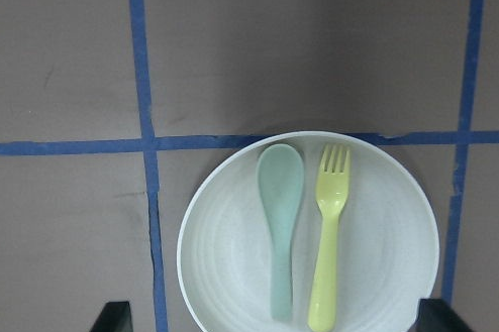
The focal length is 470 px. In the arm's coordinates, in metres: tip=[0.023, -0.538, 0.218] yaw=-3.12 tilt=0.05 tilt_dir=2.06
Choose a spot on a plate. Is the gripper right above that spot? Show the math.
Plate: at (387, 249)
Going straight down, the gripper lands at: (253, 180)
Offset right in the picture: about 0.109 m
Offset up in the picture: about -0.062 m
Picture right, in the arm's axes = (cos(yaw), sin(yaw)) = (cos(-3.12), sin(-3.12)) = (-1.000, -0.022)
Picture up, in the arm's axes = (-sin(yaw), cos(yaw)) = (0.022, -1.000)
Move = offset right * picture right + offset up * picture up = 0.109 * (-1.000, -0.022) + (-0.062) * (0.022, -1.000) = (-0.110, 0.060) m
New position = tip + move = (0.023, -0.538) + (-0.110, 0.060) = (-0.087, -0.478) m
Distance to move = sqrt((-0.110)^2 + 0.060^2) = 0.125 m
Lined up (within 0.02 m)? 0.125 >= 0.02, so no
